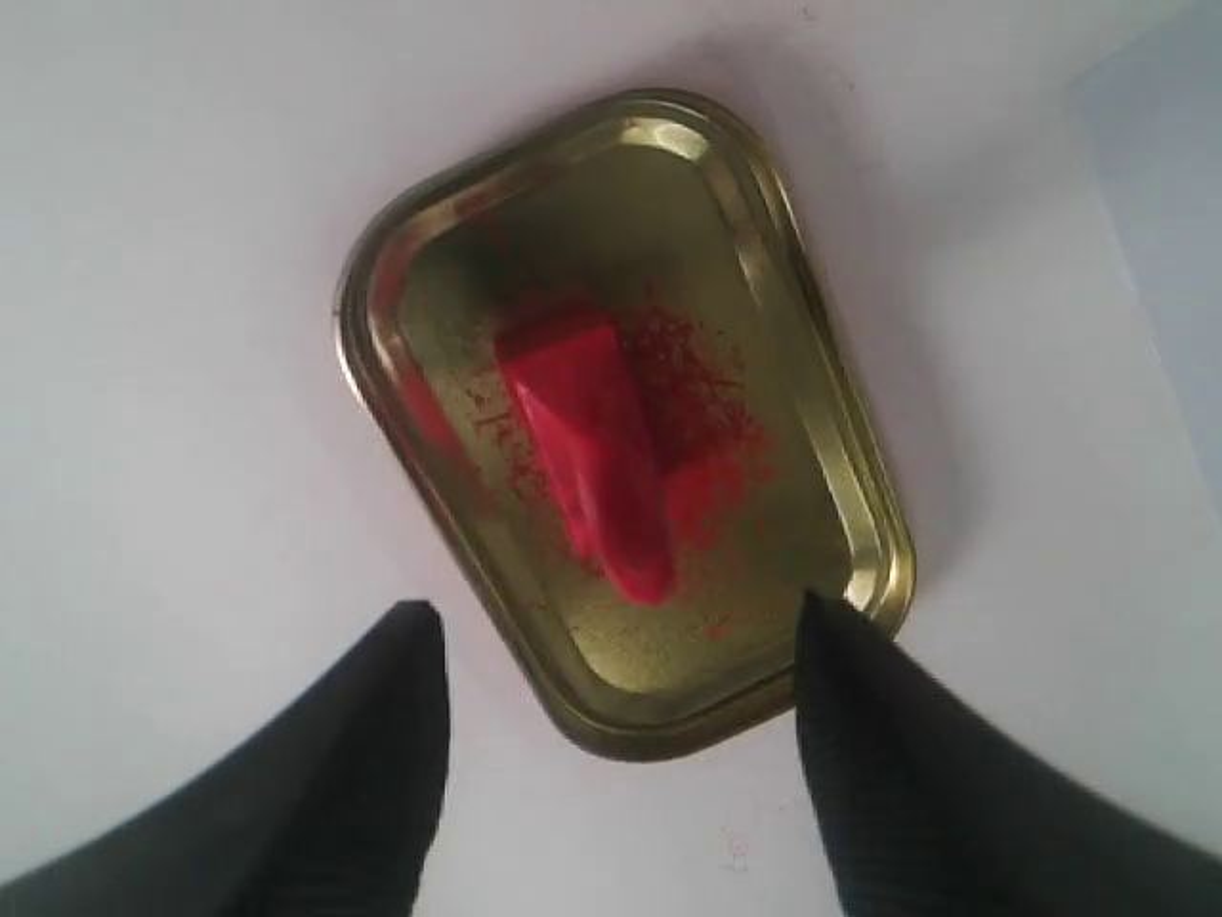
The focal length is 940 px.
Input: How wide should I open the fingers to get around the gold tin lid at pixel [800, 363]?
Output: about 3.4 in
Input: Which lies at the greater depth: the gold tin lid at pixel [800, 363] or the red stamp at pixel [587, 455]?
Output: the gold tin lid
